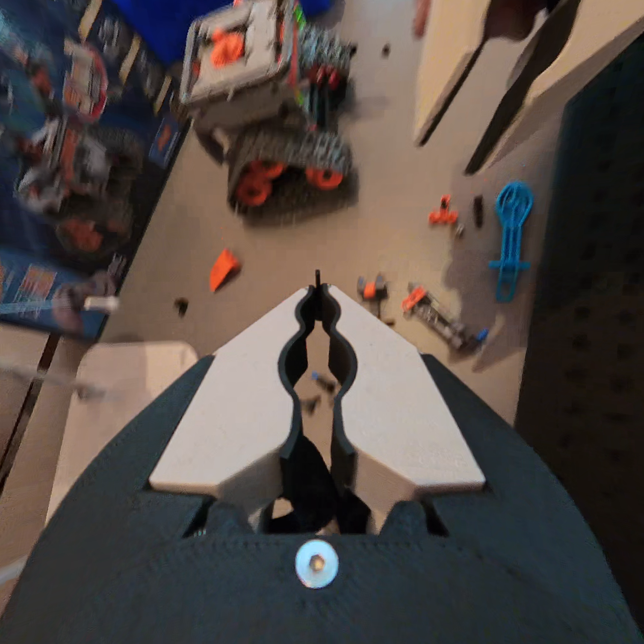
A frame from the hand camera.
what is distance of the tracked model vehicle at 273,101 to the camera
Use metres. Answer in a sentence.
In this image, the depth of the tracked model vehicle at 273,101 is roughly 0.270 m.
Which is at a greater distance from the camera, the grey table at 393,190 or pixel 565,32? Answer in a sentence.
Given the grey table at 393,190 and pixel 565,32, the farther one from the lens is the grey table at 393,190.
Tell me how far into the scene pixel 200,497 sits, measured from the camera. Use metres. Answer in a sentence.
Pixel 200,497 lies at roughly 0.062 m from the camera.
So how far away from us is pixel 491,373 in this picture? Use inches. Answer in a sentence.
The distance from the camera to pixel 491,373 is 10.3 in.
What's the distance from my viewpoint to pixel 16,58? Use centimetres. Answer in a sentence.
Along the camera's viewing axis, pixel 16,58 is 28.2 cm out.
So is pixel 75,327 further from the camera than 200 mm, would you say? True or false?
True
